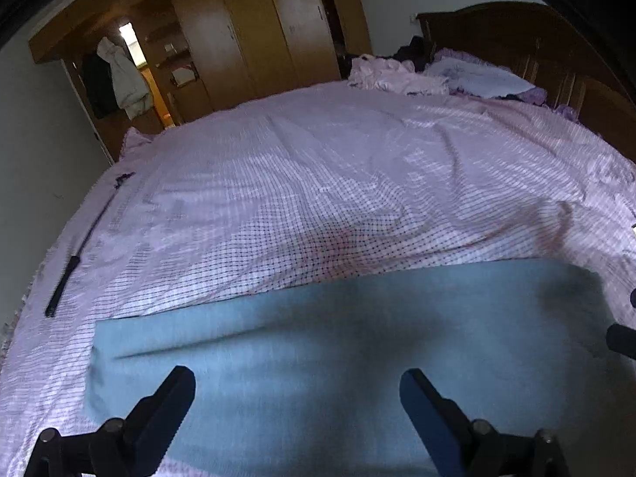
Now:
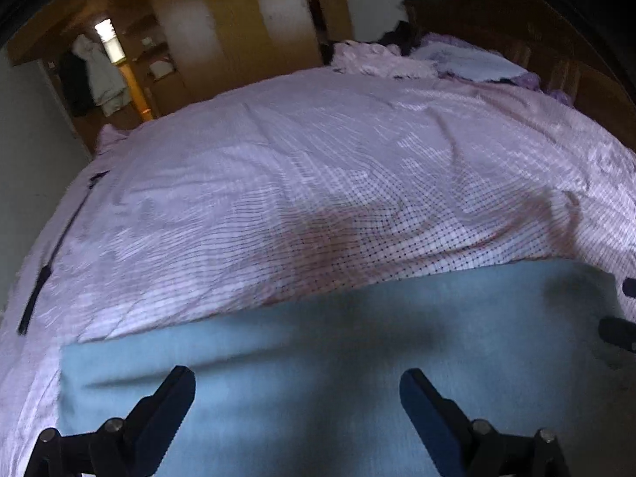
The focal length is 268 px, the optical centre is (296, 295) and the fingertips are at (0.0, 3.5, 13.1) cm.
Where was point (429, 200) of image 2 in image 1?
[428, 208]
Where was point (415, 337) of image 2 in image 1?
[413, 322]
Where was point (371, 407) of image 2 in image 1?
[372, 374]
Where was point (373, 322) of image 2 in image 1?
[375, 306]
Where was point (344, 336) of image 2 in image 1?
[350, 316]
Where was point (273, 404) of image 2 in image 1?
[290, 369]
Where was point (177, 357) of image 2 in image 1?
[208, 330]
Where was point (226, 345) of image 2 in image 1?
[252, 320]
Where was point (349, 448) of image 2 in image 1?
[353, 407]
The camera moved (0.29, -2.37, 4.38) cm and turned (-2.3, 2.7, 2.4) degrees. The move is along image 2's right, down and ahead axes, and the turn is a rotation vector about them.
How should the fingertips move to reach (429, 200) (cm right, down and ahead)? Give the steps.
Same point in image 1: (428, 208)
Lens distortion: too large to triangulate
Estimated depth ≈ 24.3 cm
Right of the camera ≈ 14.0 cm
Down from the camera ≈ -9.9 cm
Offset = (right, down, depth) - fingertips = (14.0, -9.9, 24.3) - (0.0, 3.5, 13.1) = (14.0, -13.4, 11.2) cm
If I closed now, would that point be between the fingertips? no
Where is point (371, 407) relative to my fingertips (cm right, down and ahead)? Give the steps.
Same point in image 1: (372, 374)
Lens distortion: too large to triangulate
Estimated depth ≈ 15.6 cm
Right of the camera ≈ 4.8 cm
Down from the camera ≈ 7.2 cm
Offset = (right, down, depth) - fingertips = (4.8, 7.2, 15.6) - (0.0, 3.5, 13.1) = (4.8, 3.7, 2.5) cm
If I closed now, would that point be between the fingertips? no
